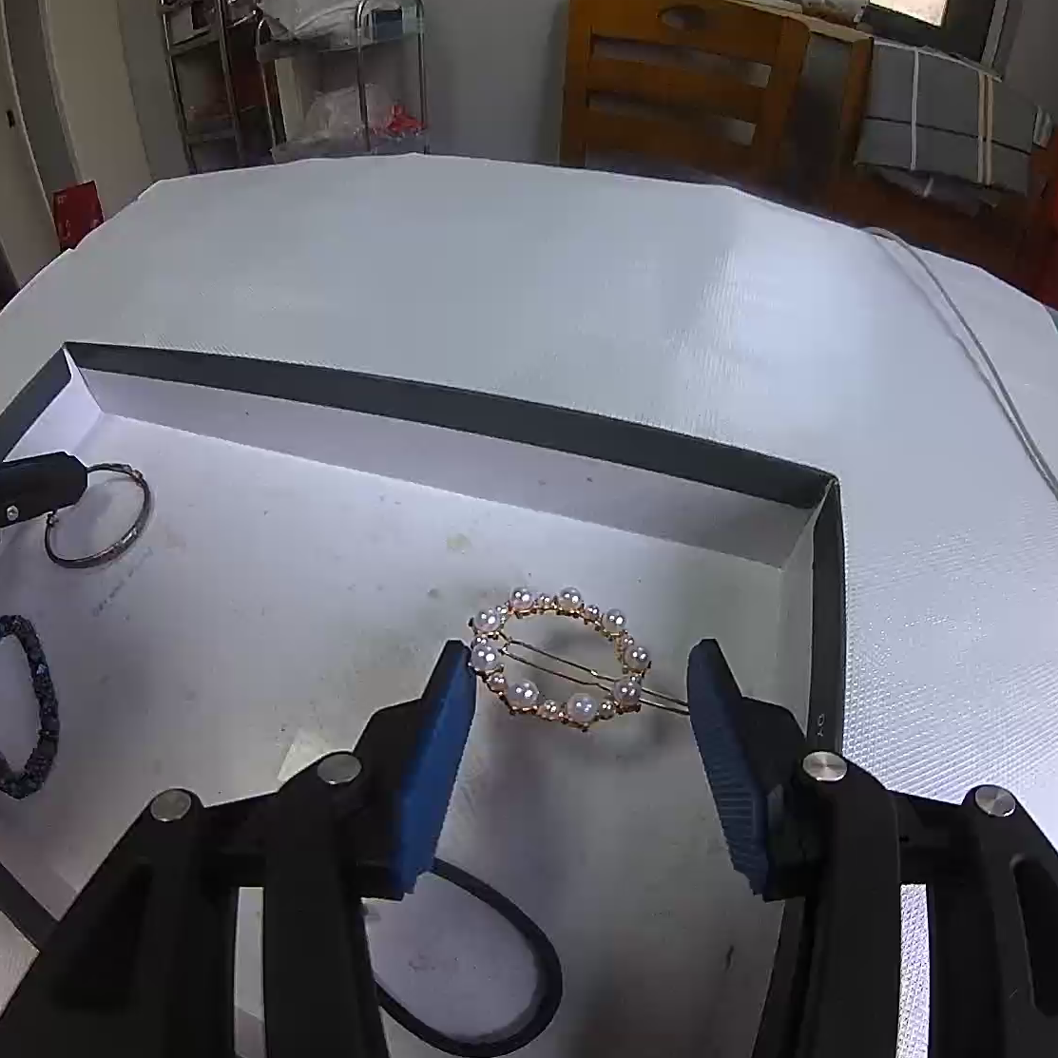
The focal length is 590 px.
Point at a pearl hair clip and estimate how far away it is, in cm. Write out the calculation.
Pixel: (628, 692)
Opposite edges: (577, 728), (579, 592)
Size in pixels = sqrt((579 - 577)**2 + (728 - 592)**2) = 136 px
True size ~ 3.2 cm
Depth = focal length * true size / size in pixels = 590 * 3.2 / 136 = 13.9 cm
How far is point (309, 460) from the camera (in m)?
0.182
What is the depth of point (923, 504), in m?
0.188
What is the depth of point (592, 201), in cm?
32.5
